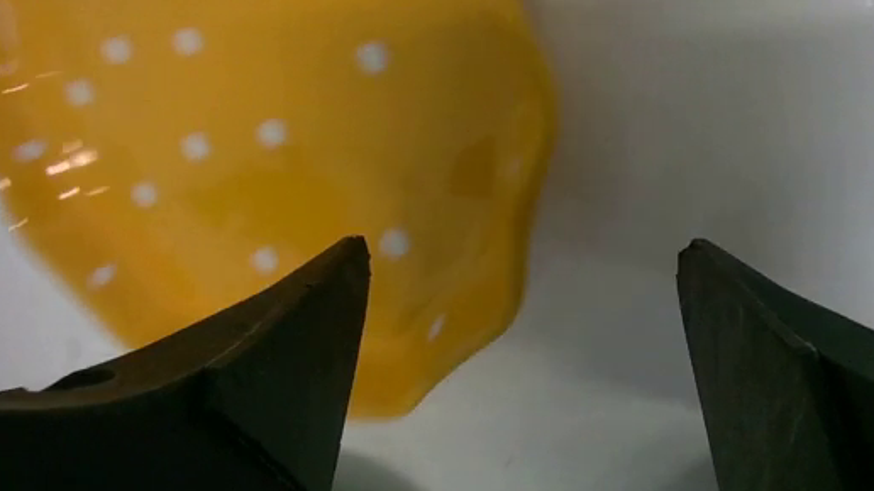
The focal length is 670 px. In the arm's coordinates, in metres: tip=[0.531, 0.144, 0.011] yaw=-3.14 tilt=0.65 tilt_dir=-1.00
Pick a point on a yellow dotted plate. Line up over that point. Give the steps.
Yellow dotted plate: at (258, 44)
Going straight down, the gripper lands at: (552, 218)
Gap right in the image ~ -0.078 m
Gap up in the image ~ 0.040 m
Image right, in the arm's axes = (cos(yaw), sin(yaw)) = (cos(-3.14), sin(-3.14)) = (-1.000, -0.002)
Image up, in the arm's axes = (-sin(yaw), cos(yaw)) = (0.002, -1.000)
Move = gap right * image right + gap up * image up = -0.078 * (-1.000, -0.002) + 0.040 * (0.002, -1.000) = (0.078, -0.040) m
Target = tip + move = (0.531, 0.144) + (0.078, -0.040) = (0.609, 0.104) m
Length of the move = sqrt(0.078**2 + (-0.040)**2) = 0.088 m
Lined up before the move (within 0.02 m)? 0.088 >= 0.02, so no
